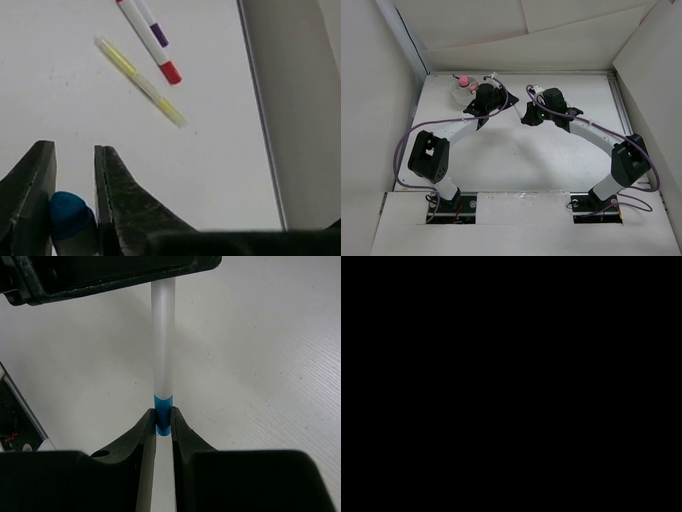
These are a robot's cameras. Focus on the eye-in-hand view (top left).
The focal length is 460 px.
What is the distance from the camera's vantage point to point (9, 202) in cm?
9.1

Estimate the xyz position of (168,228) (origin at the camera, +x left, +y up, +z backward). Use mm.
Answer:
(1, -17, -82)

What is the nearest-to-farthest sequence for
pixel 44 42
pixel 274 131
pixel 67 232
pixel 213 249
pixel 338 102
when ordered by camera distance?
pixel 213 249
pixel 67 232
pixel 44 42
pixel 338 102
pixel 274 131

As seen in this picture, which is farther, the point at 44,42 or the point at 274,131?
the point at 274,131

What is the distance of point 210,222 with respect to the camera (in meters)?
0.56

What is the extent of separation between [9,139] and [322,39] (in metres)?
0.51

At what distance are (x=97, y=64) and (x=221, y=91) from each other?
0.23 meters

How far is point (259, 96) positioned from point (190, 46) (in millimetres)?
201

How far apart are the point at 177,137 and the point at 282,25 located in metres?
0.30

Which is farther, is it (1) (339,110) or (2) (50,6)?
(1) (339,110)

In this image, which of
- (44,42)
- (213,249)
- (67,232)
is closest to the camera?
(213,249)

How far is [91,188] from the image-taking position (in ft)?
1.32

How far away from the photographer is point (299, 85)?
730 mm

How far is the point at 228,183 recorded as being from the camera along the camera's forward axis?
606 mm

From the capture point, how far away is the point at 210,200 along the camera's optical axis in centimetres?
56.6

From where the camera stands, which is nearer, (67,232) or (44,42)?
(67,232)

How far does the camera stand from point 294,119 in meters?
0.75

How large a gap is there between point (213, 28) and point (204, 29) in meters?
0.02

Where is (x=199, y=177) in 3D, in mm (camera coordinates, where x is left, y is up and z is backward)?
(-31, -57, -551)

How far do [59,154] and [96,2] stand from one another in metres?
0.15

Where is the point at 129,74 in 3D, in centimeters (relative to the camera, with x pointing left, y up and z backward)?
(4.2, 5.3, -45.8)

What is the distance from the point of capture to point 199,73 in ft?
1.88

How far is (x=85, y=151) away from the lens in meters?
0.40
